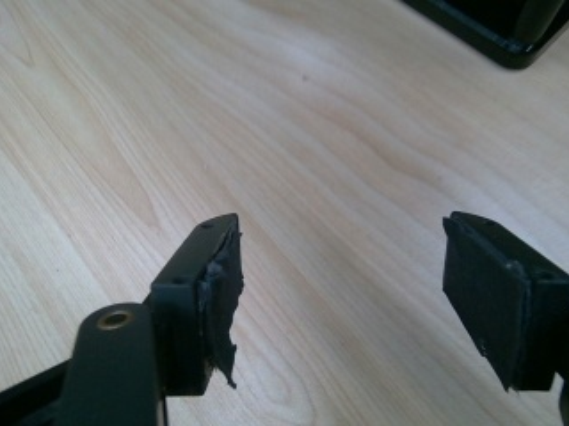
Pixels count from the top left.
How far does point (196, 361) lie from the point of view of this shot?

0.072 meters

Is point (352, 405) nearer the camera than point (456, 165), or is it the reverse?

Point (352, 405)

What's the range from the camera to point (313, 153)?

0.197 meters

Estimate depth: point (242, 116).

0.211 meters

